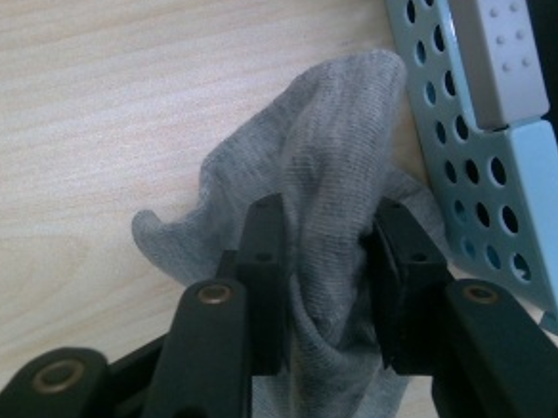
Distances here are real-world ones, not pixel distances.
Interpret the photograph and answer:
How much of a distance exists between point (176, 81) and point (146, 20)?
26mm

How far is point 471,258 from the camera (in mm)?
156

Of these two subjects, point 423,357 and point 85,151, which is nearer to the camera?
point 423,357

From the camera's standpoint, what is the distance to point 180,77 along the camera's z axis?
0.528 ft

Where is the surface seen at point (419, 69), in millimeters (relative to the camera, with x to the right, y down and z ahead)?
(52, -52, 153)

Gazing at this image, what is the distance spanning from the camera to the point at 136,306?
165 mm

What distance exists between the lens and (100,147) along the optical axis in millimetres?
159

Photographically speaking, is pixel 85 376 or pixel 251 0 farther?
pixel 251 0

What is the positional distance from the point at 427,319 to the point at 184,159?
115mm

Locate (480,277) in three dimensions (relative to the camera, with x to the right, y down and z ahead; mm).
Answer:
(76, 26, 154)

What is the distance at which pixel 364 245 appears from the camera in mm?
94

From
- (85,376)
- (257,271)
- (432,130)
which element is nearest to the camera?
(85,376)

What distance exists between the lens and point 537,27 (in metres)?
0.16

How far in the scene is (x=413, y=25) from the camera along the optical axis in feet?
0.49

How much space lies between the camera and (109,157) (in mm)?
160

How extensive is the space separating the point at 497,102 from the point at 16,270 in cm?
17.0

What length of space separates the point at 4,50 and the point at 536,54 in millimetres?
173

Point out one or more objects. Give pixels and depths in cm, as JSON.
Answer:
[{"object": "grey sock", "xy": [329, 231], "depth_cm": 9.1}]
